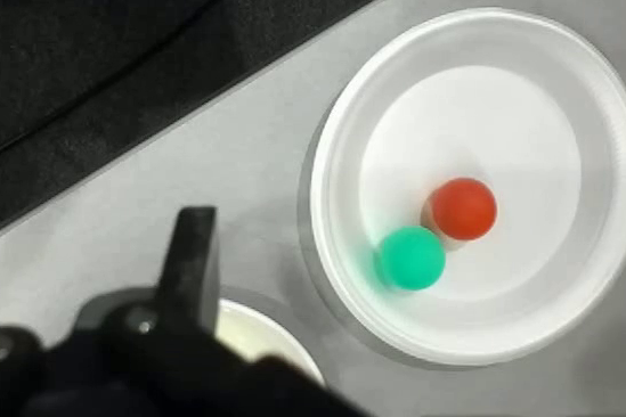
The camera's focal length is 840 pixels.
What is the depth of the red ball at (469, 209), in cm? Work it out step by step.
Physical size ≈ 4.2 cm
Edge pixels: (427, 206), (498, 212)
Size in the image = √((498 − 427)² + (212 − 206)²) = 71 px
Distance = focal length × physical size / size in the image = 840 × 4.2 / 71 = 49.7 cm
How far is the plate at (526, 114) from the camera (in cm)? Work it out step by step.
Physical size ≈ 22.3 cm
Edge pixels: (369, 331), (586, 42)
Size in the image = √((586 − 369)² + (331 − 42)²) = 361 px
Distance = focal length × physical size / size in the image = 840 × 22.3 / 361 = 51.9 cm
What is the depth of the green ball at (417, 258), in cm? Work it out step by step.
Physical size ≈ 4.3 cm
Edge pixels: (373, 258), (445, 258)
Size in the image = 445 − 373 = 72 px
Distance = focal length × physical size / size in the image = 840 × 4.3 / 72 = 50.2 cm
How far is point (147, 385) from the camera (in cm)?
10.3
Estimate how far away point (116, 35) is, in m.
1.28
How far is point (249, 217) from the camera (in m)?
0.52
